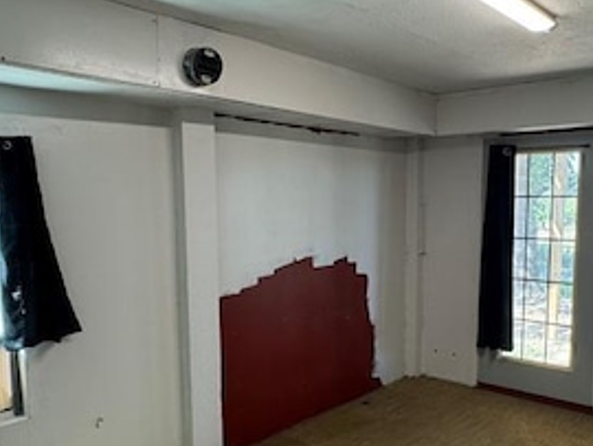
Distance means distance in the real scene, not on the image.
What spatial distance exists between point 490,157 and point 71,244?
132 inches

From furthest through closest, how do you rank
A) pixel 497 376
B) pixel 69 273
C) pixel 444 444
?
pixel 497 376 > pixel 444 444 > pixel 69 273

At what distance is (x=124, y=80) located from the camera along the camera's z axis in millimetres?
2577

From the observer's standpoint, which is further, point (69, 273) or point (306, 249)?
point (306, 249)

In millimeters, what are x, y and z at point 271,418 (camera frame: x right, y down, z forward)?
(-166, 1422, 3871)

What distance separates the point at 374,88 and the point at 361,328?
6.45 feet

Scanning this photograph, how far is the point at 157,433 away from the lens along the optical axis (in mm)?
3230

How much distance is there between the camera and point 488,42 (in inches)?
118

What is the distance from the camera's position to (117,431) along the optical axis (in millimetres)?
3046

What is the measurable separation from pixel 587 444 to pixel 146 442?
291 centimetres

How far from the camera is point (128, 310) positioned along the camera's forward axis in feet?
10.2

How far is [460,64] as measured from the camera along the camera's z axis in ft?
11.4

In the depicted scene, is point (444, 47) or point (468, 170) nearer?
point (444, 47)

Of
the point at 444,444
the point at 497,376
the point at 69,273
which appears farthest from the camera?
the point at 497,376

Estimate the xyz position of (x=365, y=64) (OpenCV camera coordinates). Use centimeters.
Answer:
(46, -100, 358)

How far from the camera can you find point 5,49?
2.22 meters

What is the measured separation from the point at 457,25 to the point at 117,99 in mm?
1798

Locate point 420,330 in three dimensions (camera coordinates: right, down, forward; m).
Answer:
(1.21, 1.05, 5.12)

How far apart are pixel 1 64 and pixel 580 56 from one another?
3033 mm

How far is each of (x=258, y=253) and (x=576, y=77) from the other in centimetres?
253

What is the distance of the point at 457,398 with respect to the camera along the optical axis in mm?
4476

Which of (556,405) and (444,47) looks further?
(556,405)

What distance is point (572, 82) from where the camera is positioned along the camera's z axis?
3.80 meters
